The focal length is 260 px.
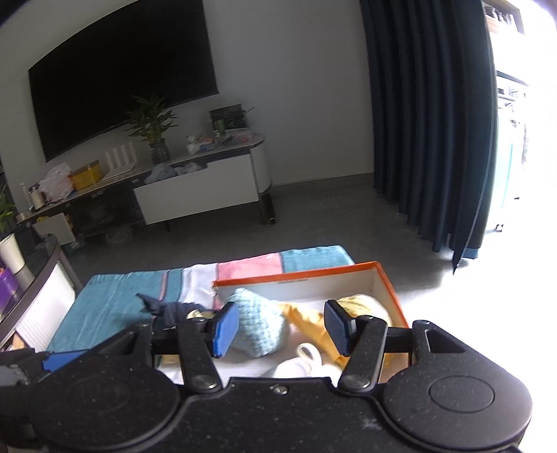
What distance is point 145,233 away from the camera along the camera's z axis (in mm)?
1506

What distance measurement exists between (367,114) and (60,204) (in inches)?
77.20

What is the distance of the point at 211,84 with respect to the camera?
120.1cm

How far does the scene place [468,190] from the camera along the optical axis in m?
0.71

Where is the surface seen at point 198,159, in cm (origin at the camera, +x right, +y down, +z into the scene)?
(-38.7, -39.9, 114.0)

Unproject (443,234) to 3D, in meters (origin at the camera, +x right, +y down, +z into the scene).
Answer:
(0.662, -0.041, 0.904)

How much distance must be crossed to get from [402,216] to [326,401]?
1.35 m

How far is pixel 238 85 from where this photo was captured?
1.26 meters

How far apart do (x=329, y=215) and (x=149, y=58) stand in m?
1.37

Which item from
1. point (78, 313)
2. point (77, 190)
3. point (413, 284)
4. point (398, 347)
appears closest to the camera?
point (398, 347)

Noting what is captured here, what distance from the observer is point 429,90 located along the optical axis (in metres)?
0.73

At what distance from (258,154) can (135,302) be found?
982 millimetres

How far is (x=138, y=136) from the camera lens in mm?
1303

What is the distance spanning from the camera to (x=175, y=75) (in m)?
1.13

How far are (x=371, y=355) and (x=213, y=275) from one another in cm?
39.1

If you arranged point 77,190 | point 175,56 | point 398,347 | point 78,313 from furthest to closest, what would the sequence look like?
1. point 77,190
2. point 175,56
3. point 78,313
4. point 398,347

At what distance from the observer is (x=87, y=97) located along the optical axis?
1.08 meters

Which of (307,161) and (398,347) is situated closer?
(398,347)

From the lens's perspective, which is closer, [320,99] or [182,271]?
[182,271]

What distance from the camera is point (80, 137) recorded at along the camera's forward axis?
120.4 centimetres

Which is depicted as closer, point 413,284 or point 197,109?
point 413,284

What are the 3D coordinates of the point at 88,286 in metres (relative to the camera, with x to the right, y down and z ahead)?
(-0.434, 0.096, 0.465)

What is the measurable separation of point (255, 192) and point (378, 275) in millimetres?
952
